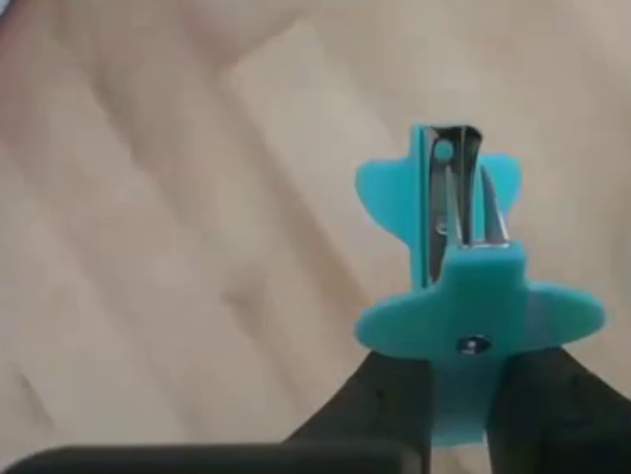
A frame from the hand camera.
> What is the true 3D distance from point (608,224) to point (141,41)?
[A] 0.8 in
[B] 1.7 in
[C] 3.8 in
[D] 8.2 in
D
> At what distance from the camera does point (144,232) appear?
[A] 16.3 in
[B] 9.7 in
B
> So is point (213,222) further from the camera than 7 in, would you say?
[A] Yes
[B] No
A
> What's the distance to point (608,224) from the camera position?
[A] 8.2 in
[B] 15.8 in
A
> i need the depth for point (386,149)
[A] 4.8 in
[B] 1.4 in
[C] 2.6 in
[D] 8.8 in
D
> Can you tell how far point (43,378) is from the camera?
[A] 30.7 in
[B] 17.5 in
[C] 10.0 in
C
